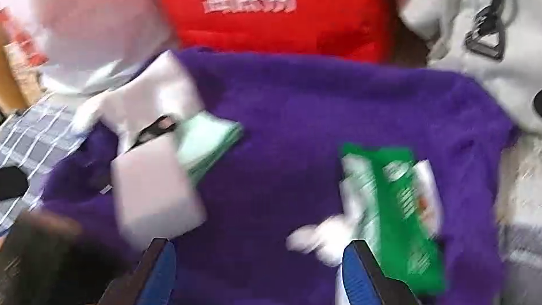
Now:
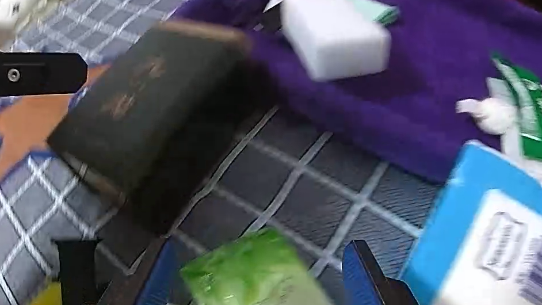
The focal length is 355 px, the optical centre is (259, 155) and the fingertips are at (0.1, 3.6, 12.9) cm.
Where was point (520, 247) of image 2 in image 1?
out of view
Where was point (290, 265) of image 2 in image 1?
out of view
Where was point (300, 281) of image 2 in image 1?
out of view
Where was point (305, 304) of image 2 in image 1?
out of view
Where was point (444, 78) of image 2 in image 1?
[285, 200]
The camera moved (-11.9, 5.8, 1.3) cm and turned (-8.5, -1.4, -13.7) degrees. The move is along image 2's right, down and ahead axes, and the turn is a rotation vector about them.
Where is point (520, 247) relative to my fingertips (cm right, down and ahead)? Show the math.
Match in image 1: out of view, so can't triangulate
Estimated depth ≈ 11.6 cm
Right of the camera ≈ 11.0 cm
Down from the camera ≈ 3.9 cm
Offset = (right, down, depth) − fingertips = (11.0, 3.9, 11.6) − (0.1, 3.6, 12.9) = (10.9, 0.3, -1.3) cm
If I closed now, would that point be between the fingertips? no
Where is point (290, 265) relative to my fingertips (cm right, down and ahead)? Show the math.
Match in image 1: out of view, so can't triangulate
Estimated depth ≈ 16.3 cm
Right of the camera ≈ 1.5 cm
Down from the camera ≈ 5.2 cm
Offset = (right, down, depth) − fingertips = (1.5, 5.2, 16.3) − (0.1, 3.6, 12.9) = (1.4, 1.6, 3.4) cm
If I closed now, would that point be between the fingertips? no
